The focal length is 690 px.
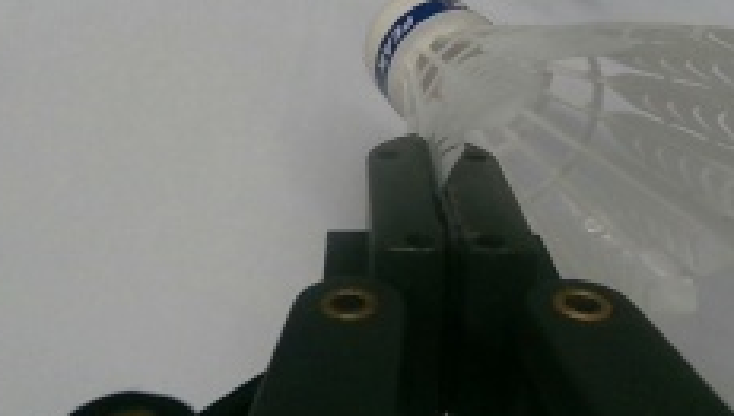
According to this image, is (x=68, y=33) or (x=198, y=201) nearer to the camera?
(x=198, y=201)

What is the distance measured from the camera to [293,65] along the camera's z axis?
0.680 ft

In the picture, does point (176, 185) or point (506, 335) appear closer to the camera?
point (506, 335)

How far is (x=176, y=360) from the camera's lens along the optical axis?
17.2 centimetres

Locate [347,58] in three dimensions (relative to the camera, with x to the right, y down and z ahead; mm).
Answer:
(-6, -44, 203)

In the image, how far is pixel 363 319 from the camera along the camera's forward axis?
0.240 feet

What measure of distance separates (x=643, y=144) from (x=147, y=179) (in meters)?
0.14

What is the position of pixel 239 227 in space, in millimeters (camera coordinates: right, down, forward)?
(-34, 5, 186)

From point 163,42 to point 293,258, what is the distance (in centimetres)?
9.4

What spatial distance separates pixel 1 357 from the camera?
18.5 cm

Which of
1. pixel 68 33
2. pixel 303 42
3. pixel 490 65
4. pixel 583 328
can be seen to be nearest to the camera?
pixel 583 328

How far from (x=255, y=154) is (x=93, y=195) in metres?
0.05

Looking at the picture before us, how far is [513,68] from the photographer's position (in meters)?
0.13

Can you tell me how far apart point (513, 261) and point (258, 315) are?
10.5 cm

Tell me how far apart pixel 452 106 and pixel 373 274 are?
0.163 ft

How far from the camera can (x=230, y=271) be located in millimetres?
180

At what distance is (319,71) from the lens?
0.20 metres

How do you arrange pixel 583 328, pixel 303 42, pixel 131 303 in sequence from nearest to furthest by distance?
pixel 583 328
pixel 131 303
pixel 303 42

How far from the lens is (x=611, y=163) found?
0.448ft

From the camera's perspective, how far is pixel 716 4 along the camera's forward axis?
183mm

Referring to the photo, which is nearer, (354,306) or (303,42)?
(354,306)

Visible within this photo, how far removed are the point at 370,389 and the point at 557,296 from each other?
2.5 centimetres

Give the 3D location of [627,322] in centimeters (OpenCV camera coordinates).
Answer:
(2.7, 1.2, 7.2)
